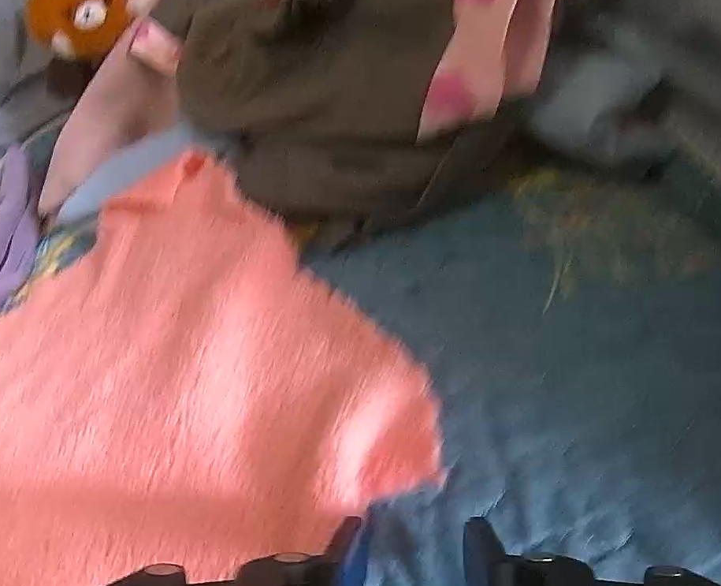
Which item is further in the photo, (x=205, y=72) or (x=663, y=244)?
(x=205, y=72)

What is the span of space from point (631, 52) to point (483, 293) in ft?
0.504

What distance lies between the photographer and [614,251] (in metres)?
0.247

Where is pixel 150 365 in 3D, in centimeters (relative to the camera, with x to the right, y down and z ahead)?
(-10.0, 3.2, 26.5)

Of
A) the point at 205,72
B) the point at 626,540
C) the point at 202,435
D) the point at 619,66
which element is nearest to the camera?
the point at 626,540

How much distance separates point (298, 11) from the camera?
0.302m

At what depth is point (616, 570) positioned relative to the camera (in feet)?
0.497

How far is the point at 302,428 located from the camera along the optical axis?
0.216 meters

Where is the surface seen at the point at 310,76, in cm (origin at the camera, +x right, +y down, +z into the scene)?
(-2.8, -11.6, 29.6)

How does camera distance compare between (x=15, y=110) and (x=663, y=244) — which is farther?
(x=15, y=110)

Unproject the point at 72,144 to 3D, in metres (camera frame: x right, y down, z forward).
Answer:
(-0.242, -0.133, 0.440)

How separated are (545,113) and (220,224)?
0.173 meters

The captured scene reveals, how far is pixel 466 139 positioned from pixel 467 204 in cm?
4.3

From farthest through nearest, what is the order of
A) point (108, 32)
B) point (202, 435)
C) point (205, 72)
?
point (108, 32) → point (205, 72) → point (202, 435)

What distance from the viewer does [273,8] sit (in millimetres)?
381

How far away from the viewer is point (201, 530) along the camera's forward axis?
19.9 cm

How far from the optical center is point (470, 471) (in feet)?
0.623

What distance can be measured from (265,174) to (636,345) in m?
0.203

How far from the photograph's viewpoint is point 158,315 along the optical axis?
291 millimetres

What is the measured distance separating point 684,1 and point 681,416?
202 millimetres

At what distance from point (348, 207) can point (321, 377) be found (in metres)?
0.092

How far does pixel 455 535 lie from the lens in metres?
0.175

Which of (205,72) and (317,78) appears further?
(205,72)
